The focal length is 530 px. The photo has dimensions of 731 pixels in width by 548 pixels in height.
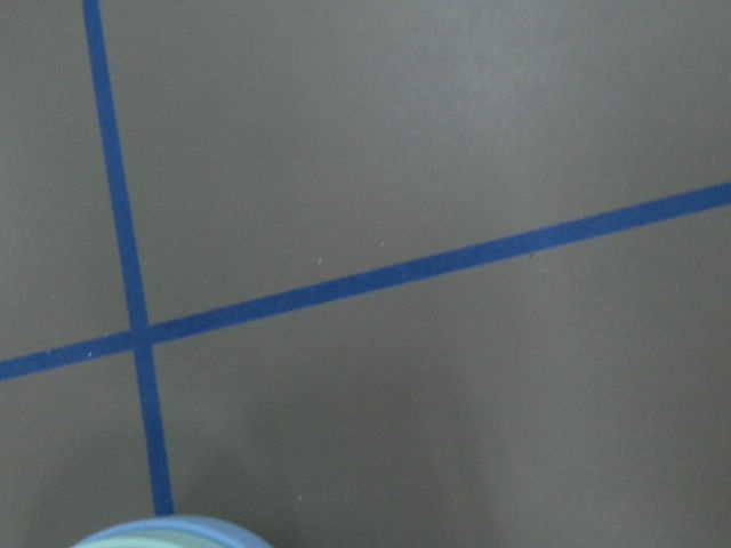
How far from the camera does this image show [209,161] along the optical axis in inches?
11.01

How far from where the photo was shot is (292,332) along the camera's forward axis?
0.864 feet

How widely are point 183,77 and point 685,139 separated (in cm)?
25.9

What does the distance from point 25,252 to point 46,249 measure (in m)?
0.012

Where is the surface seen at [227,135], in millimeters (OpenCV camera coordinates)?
(-73, -73, 280)

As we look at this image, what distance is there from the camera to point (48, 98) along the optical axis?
11.68 inches

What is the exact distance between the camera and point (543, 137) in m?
0.259

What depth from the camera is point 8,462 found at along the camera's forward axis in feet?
0.899

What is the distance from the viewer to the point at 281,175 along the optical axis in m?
0.274

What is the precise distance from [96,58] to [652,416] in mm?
342

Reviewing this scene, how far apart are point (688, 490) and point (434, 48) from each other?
241 mm

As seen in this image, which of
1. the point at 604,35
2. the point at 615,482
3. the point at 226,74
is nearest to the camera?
the point at 615,482

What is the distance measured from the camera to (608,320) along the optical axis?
0.245m

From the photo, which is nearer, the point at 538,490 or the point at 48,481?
the point at 538,490

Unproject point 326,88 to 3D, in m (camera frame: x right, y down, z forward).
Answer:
(-0.021, -0.096, 0.277)

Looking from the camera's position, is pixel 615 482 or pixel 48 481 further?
pixel 48 481

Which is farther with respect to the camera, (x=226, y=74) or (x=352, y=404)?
(x=226, y=74)

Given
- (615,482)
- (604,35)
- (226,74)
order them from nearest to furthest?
(615,482), (604,35), (226,74)

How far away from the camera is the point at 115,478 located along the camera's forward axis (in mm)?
266

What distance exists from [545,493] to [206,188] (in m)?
0.224

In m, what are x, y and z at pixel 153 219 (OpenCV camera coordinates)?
(-0.113, -0.028, 0.280)

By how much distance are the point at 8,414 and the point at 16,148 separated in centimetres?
14.6

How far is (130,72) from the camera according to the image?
0.957 ft
